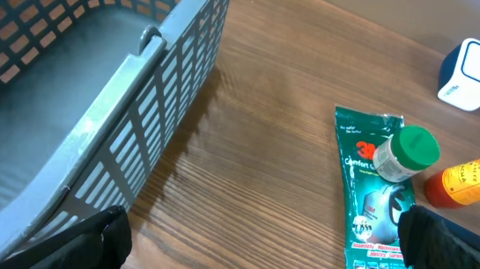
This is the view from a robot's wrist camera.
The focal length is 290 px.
Does the packet lie on the left-hand or right-hand side of the gripper?
A: right
B: left
A
For alignment with the bottle at x=470, y=181, is a left correction of the hand required?
A: No
B: Yes
A
Quick check: fingertips to the bottle at x=470, y=181, along the approach axis, how far?
A: 11.4 centimetres
B: 7.6 centimetres
C: 25.7 centimetres
D: 17.1 centimetres
C
Compute the depth of the packet in camera coordinates.
A: 90.2 centimetres
B: 44.9 centimetres
B
